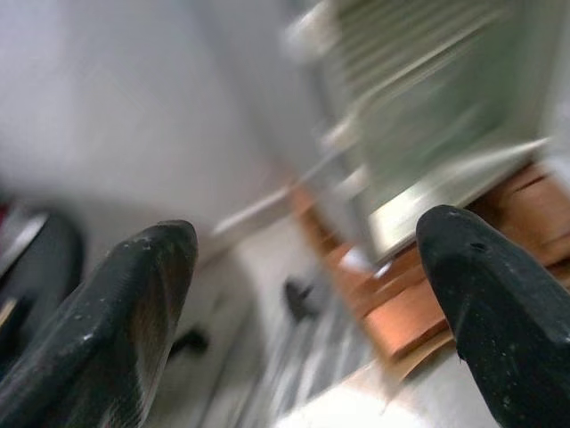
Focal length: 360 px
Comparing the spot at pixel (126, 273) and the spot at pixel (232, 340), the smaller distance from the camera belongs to the spot at pixel (126, 273).
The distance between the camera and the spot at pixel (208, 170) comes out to 90.7 centimetres.
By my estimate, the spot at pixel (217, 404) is 82.0 centimetres from the camera.
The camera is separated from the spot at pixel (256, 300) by 93.6 centimetres.
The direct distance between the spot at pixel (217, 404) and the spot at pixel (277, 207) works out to 52.8 centimetres.
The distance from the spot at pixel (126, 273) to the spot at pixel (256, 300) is 89.8 centimetres.
